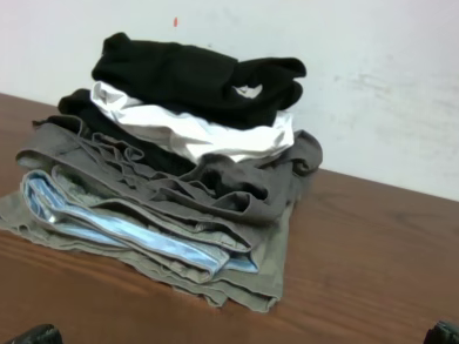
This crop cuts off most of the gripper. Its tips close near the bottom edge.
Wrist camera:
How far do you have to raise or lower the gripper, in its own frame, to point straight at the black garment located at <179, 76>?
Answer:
Just 2.2cm up.
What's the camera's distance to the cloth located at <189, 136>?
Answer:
I'd estimate 36.4cm.
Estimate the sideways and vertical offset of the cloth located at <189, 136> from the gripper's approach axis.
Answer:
To line the gripper up with the cloth located at <189, 136> in its own frame, it should move 5.4cm left and 2.7cm down.
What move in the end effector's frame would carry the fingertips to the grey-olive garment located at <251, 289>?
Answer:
Measured from the fingertips in the end effector's frame, the grey-olive garment located at <251, 289> lies 0.5cm right, 13.3cm down and 19.1cm forward.
